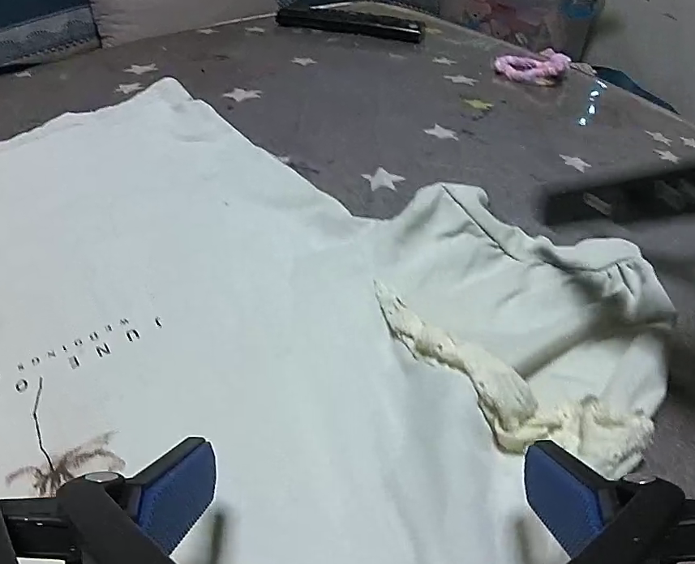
<question>how far away is the black bar at (352, 21) from the camera in this shot
Answer in a sentence. If something is missing from the image, reply absent.</question>
<answer>In this image, the depth of the black bar at (352, 21) is roughly 60 cm.</answer>
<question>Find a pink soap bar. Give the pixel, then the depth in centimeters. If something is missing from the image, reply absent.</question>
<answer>absent</answer>
<question>Please determine whether the pale green T-shirt at (84, 301) is closer to the camera than point (264, 49). True or false? If something is missing from the image, reply absent.</question>
<answer>true</answer>
